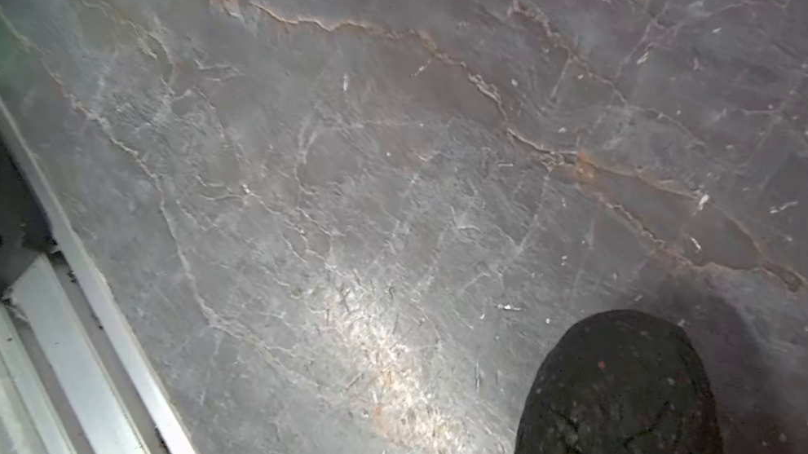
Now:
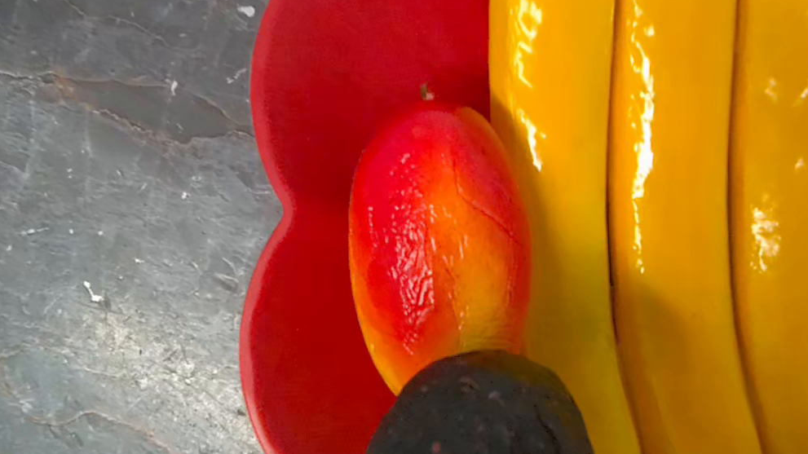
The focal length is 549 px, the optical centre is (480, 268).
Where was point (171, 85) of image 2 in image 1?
[701, 197]
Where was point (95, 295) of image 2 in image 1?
hidden
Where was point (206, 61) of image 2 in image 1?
[750, 182]
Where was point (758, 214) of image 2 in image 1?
out of view
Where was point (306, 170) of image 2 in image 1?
out of view
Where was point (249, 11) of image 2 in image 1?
out of view
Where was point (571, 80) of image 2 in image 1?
out of view
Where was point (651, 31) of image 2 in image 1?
out of view
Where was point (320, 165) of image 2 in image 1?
out of view
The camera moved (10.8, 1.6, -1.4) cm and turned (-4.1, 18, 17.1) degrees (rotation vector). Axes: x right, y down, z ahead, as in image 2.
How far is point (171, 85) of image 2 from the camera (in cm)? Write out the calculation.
In image 1: (701, 197)
Lens distortion: small, but non-square pixels can throw off triangulation
Depth ≈ 18.7 cm
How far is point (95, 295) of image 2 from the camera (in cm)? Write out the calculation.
In image 1: hidden, so can't triangulate
Depth ≈ 18.7 cm
